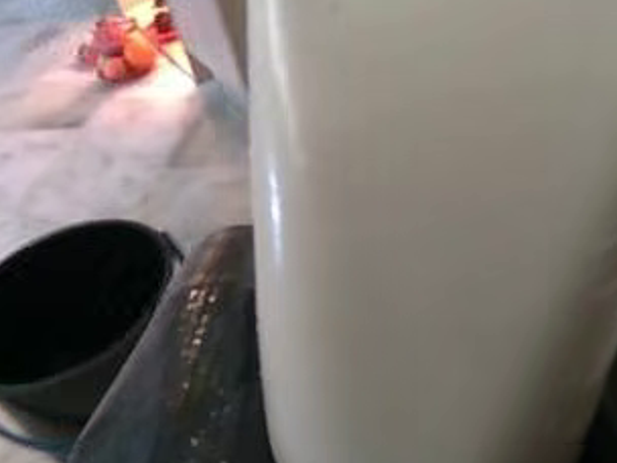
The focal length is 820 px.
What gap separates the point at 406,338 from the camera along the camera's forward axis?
71mm

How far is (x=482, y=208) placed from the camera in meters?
0.068

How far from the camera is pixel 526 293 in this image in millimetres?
70

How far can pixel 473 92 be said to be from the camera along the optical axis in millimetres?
65

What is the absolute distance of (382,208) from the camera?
69mm

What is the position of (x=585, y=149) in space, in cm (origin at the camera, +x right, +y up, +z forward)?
(2.2, 0.6, 6.5)

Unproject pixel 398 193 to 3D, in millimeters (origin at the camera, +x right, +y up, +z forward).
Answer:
(7, 3, 68)

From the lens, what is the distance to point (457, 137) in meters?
0.066

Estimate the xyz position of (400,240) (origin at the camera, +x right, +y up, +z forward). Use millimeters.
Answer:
(8, -1, 70)

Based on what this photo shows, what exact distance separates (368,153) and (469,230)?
0.011m

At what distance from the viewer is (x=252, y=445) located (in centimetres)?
6.2

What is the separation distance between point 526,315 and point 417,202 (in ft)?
0.045

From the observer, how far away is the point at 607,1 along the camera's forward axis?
0.062 meters

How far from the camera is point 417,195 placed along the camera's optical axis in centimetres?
6.8
